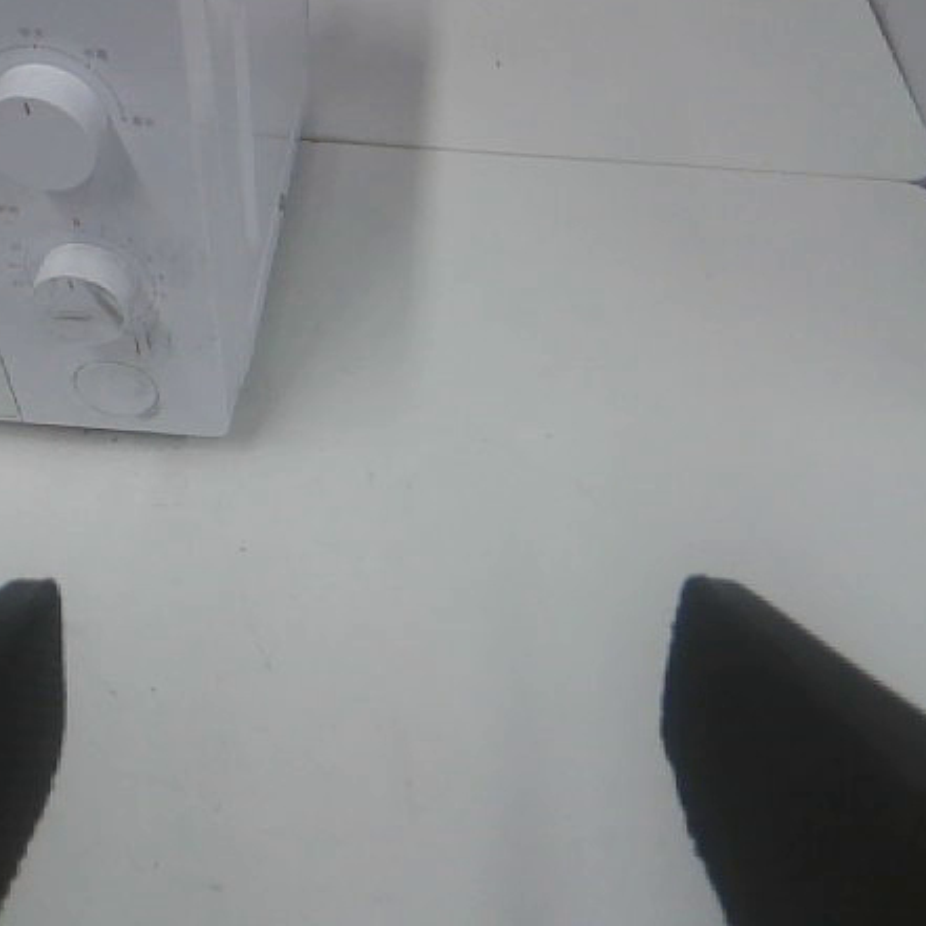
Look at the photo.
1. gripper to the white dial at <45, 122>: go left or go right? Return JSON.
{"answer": "left"}
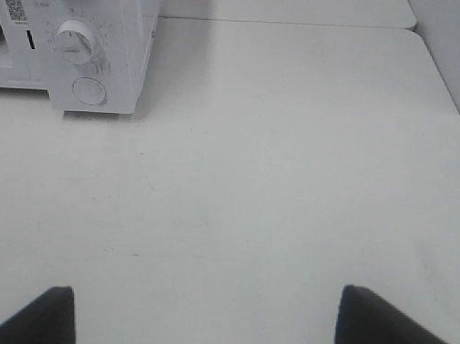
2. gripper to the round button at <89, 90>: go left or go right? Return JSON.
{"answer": "left"}
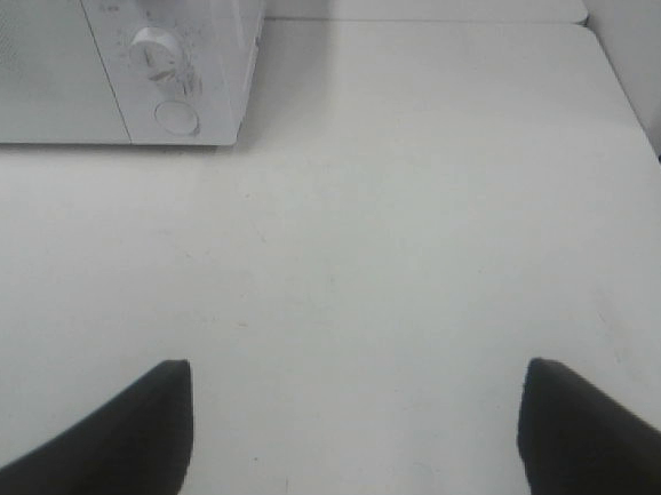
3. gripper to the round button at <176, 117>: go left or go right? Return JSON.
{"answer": "left"}
